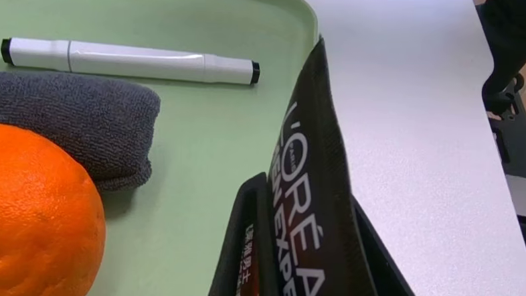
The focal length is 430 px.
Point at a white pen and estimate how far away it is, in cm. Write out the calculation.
Position in the image: (76, 57)
Edges: (0, 49), (259, 74)
Size in pixels = √((259 - 0)² + (74 - 49)²) = 260 px
Actual size ≈ 15.3 cm
Depth = focal length × actual size / size in pixels = 430 × 15.3 / 260 = 25.3 cm
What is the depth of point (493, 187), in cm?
28.7
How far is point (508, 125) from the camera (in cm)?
50.5
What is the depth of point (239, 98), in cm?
28.0
